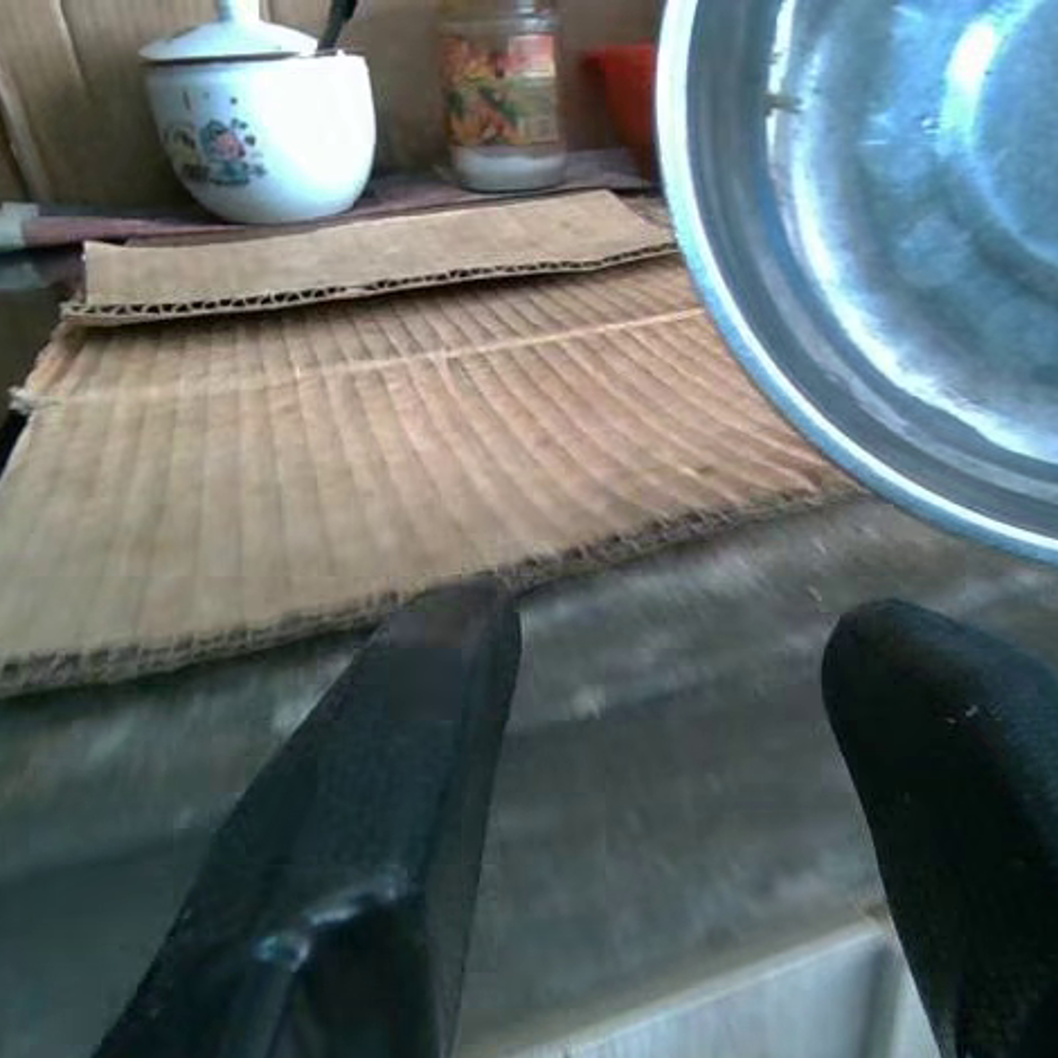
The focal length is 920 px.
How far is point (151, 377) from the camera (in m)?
0.27
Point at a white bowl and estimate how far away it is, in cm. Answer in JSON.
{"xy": [269, 136], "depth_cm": 46.9}
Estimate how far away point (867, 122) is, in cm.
14.7
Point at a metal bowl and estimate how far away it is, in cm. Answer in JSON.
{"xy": [1002, 241], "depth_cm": 15.7}
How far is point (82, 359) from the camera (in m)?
0.29
